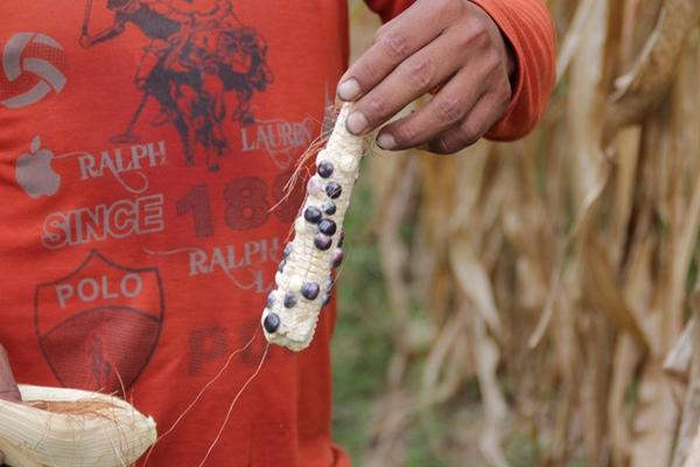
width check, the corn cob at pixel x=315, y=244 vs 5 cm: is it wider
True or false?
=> false
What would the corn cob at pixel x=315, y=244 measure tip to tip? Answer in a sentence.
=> Along its longest axis, the corn cob at pixel x=315, y=244 measures 14.0 cm.
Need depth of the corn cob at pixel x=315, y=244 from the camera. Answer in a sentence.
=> The corn cob at pixel x=315, y=244 lies at roughly 91.5 cm from the camera.
